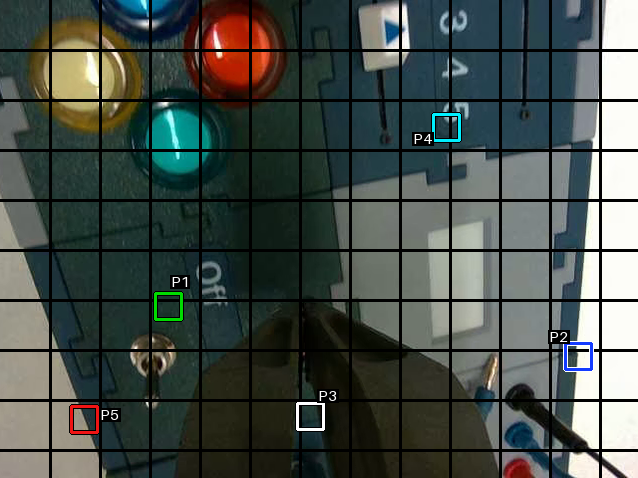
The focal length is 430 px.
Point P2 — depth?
0.212 metres
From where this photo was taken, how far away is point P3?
0.180 metres
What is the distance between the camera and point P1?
0.149 metres
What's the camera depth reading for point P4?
0.158 metres
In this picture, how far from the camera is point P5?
0.155 metres
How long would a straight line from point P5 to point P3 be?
0.091 metres
